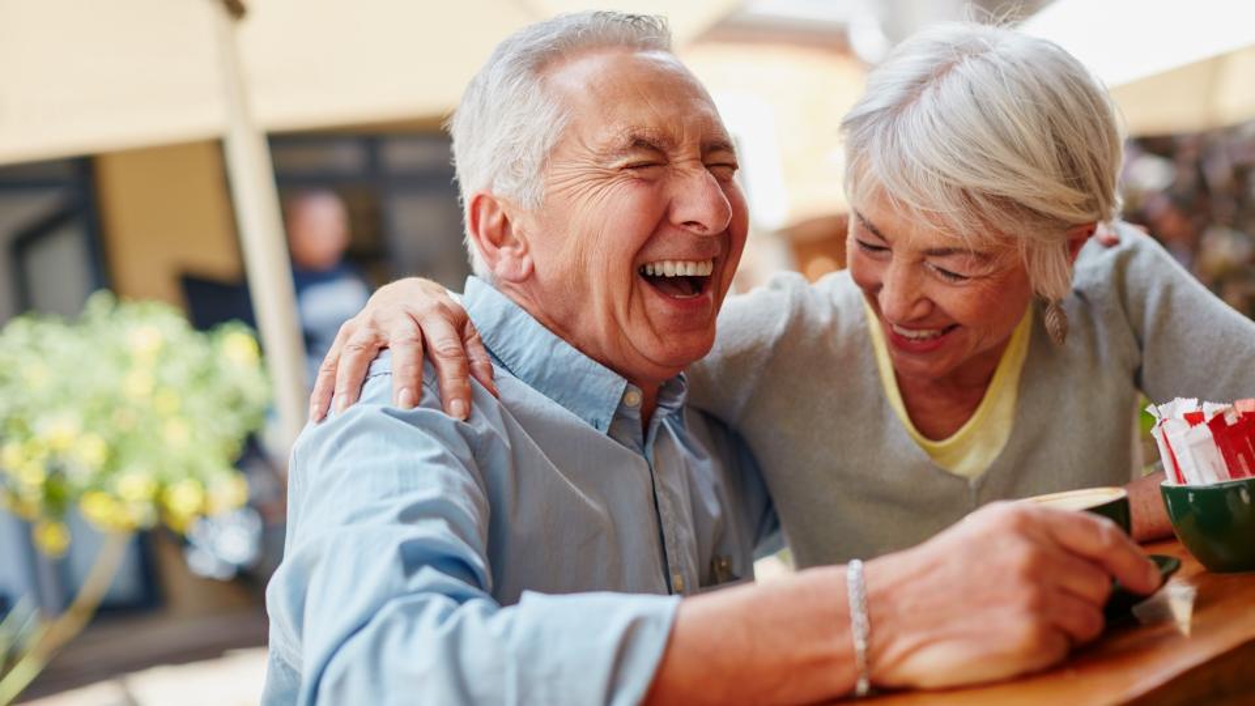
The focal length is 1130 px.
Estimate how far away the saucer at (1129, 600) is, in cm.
102.9
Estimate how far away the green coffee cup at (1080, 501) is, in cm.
109.3
